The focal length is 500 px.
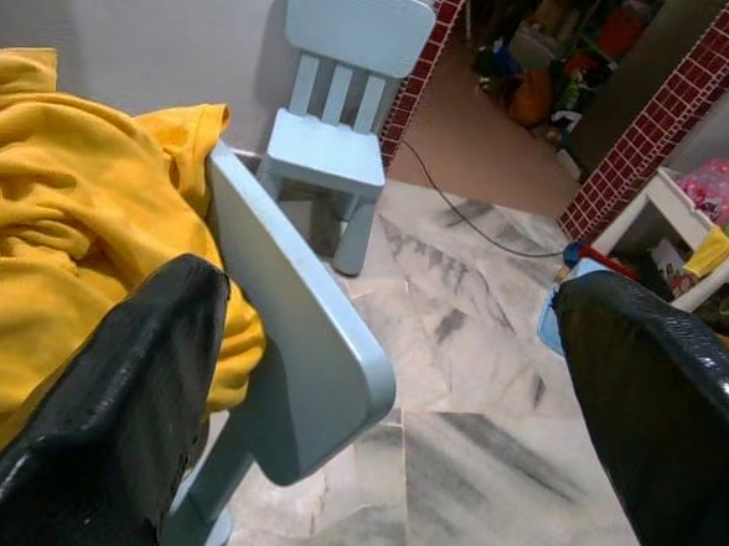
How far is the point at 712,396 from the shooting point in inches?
2.47

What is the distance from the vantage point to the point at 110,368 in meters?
0.062

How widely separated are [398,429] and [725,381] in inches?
41.57

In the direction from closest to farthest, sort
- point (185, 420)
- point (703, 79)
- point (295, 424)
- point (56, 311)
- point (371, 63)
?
point (185, 420)
point (56, 311)
point (295, 424)
point (371, 63)
point (703, 79)

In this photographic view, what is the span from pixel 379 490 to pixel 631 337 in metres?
0.979

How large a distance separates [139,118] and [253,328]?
249 millimetres

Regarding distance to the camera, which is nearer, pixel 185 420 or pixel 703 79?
pixel 185 420

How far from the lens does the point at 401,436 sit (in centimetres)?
106.2

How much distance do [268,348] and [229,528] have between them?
292 millimetres

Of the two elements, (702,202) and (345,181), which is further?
(702,202)

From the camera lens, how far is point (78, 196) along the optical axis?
30.6cm

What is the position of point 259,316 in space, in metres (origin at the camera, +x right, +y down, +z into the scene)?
(-0.089, 0.037, 0.428)

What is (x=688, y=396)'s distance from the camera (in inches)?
2.59

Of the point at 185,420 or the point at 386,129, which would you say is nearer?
the point at 185,420

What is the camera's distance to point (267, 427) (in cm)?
44.2

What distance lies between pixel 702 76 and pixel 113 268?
68.71 inches

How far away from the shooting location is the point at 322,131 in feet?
4.237

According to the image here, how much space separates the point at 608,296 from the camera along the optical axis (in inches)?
3.31

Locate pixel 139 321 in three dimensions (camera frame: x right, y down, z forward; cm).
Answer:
(-3.1, 0.7, 7.0)

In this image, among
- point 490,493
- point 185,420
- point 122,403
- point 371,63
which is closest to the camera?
point 122,403

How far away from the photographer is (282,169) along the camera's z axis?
1.148 metres

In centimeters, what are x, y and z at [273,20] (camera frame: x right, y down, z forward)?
(-22.1, -61.3, 121.2)

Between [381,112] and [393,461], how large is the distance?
882mm
